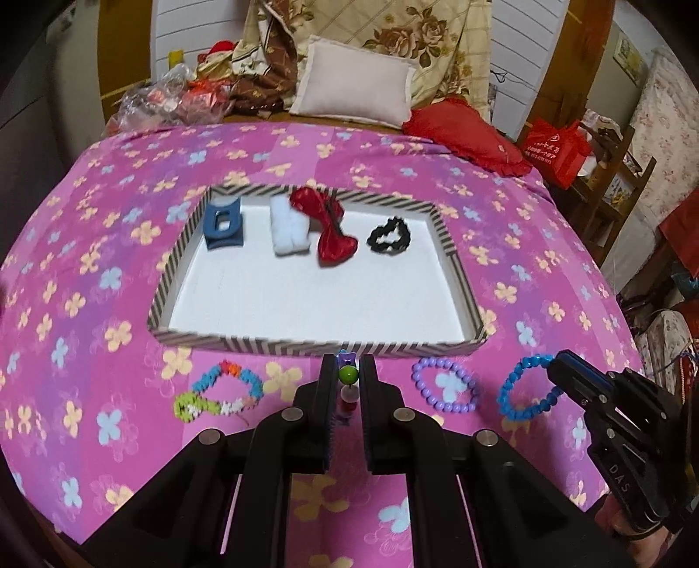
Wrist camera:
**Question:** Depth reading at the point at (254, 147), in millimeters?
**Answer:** 480 millimeters

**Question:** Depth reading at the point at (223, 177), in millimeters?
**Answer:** 398 millimeters

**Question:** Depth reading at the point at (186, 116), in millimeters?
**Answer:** 585 millimeters

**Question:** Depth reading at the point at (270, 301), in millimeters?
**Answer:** 271 millimeters

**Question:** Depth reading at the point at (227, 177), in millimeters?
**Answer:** 399 millimeters

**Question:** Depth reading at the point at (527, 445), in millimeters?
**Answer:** 213 millimeters

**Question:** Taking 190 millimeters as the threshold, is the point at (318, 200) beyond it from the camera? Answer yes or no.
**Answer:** Yes

